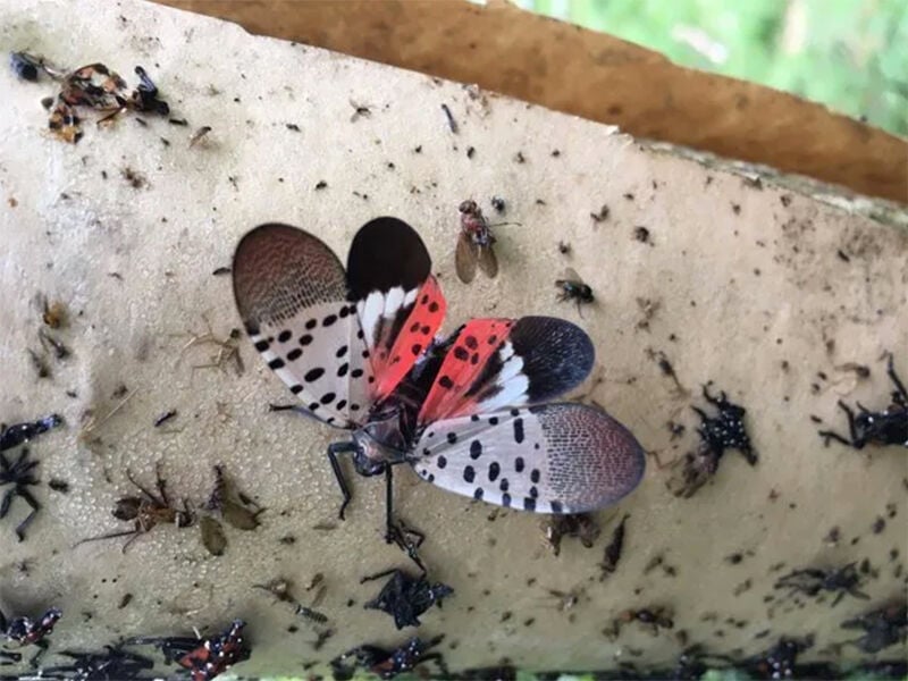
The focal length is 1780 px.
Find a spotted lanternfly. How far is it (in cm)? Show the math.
Pixel: (430, 377)
Opposite edges: (236, 261), (631, 489)
Size in the image = √((631 − 236)² + (489 − 261)²) = 456 px
Actual size ≈ 4.1 cm
Depth = focal length × actual size ÷ size in the image = 1780 × 4.1 ÷ 456 = 16.0 cm
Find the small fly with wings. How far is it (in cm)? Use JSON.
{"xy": [476, 243], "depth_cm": 16.6}
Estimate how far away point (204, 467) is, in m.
0.16
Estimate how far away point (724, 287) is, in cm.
17.6
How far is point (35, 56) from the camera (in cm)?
16.3
